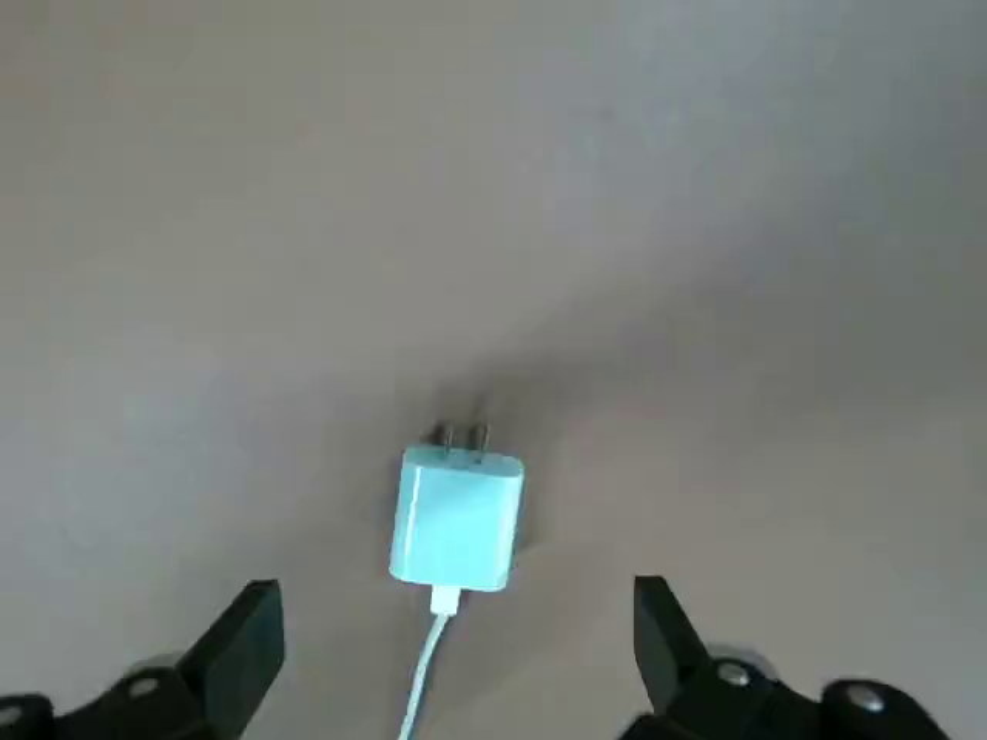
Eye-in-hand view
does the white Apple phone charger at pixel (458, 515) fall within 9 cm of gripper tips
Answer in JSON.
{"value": true}
